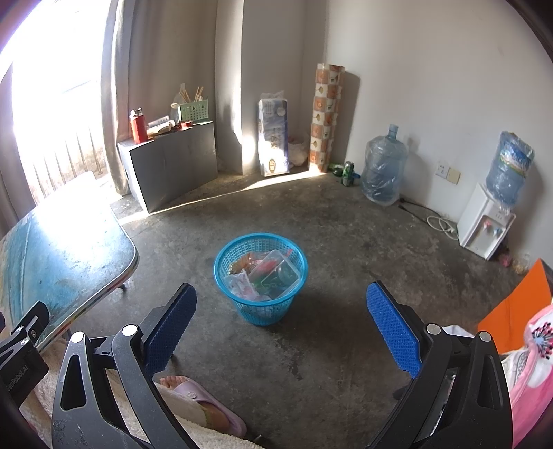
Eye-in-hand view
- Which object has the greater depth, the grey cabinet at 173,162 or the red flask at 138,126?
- the grey cabinet
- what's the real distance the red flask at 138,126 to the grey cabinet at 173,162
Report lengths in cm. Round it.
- roughly 31 centimetres
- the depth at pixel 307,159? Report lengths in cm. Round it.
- roughly 154 centimetres
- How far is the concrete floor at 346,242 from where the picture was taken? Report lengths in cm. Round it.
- roughly 95 centimetres
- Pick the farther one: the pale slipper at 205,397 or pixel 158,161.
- pixel 158,161
